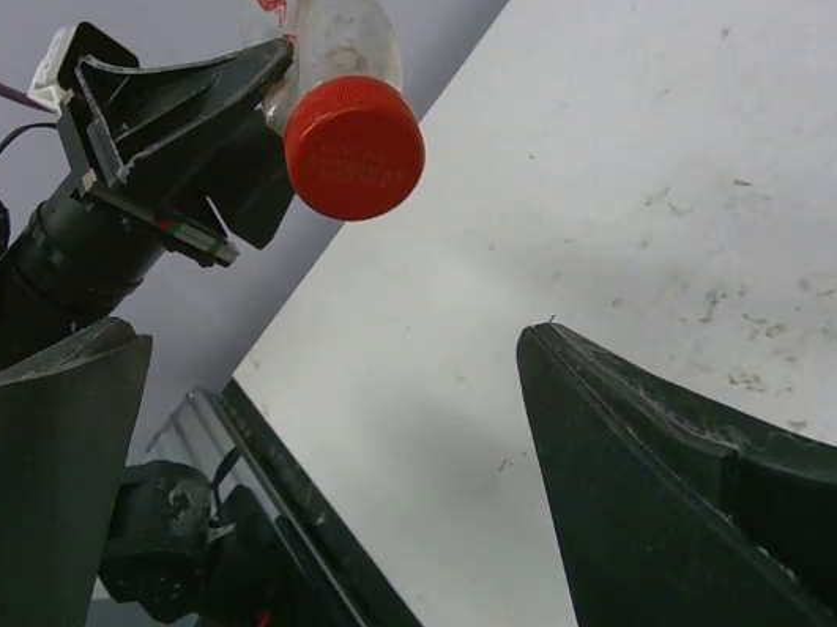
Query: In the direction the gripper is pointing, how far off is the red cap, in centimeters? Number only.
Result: 6.5
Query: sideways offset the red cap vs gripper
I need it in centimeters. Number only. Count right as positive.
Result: 0.5
